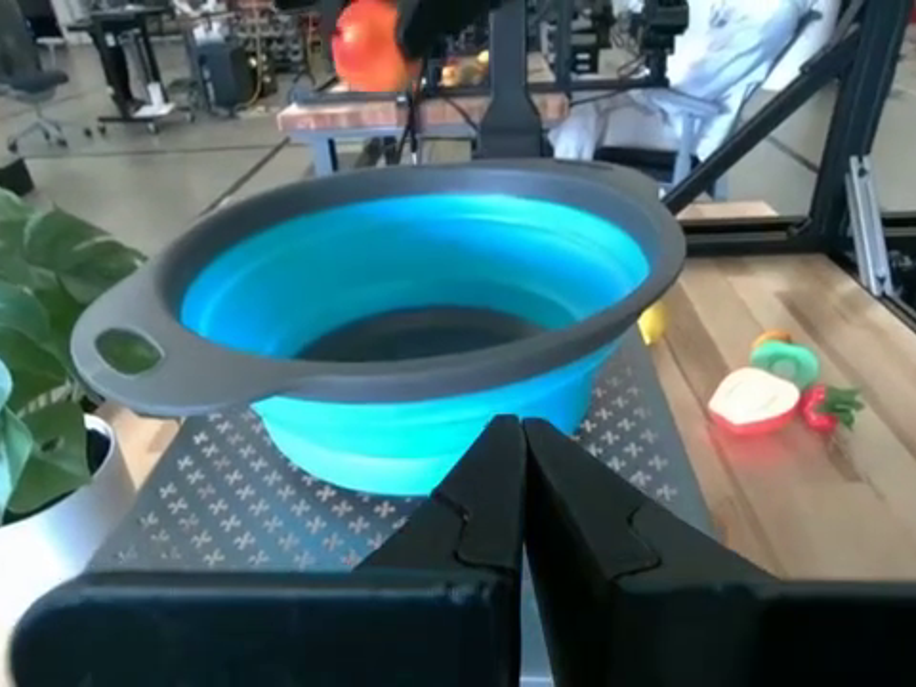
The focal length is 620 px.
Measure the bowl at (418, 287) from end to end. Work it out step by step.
Real span ≈ 17.2 cm
Edge pixels: (73, 354), (637, 315)
Apparent span = √((637 − 73)² + (354 − 315)²) = 565 px
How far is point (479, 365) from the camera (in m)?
0.172
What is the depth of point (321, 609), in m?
0.035
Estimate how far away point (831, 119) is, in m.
0.701
